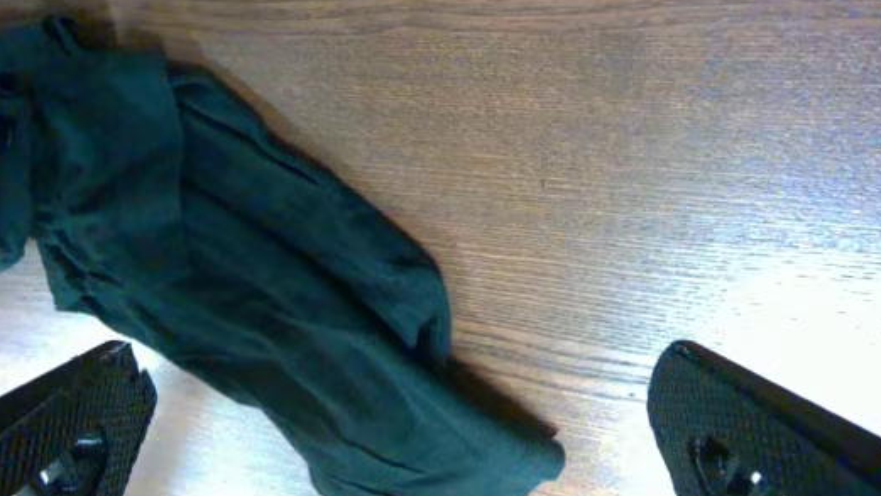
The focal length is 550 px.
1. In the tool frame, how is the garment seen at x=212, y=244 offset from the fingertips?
100 mm left, 58 mm down and 190 mm forward
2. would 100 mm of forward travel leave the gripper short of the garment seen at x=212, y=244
yes
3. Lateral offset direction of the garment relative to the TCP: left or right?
left
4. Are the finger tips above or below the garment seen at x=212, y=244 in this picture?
below
